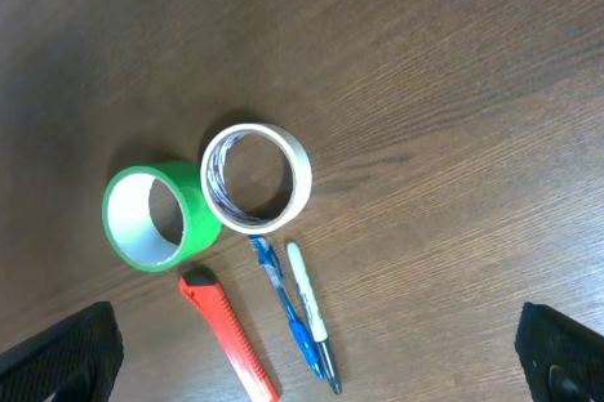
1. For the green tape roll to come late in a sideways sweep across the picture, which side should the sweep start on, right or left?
right
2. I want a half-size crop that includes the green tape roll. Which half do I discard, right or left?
right
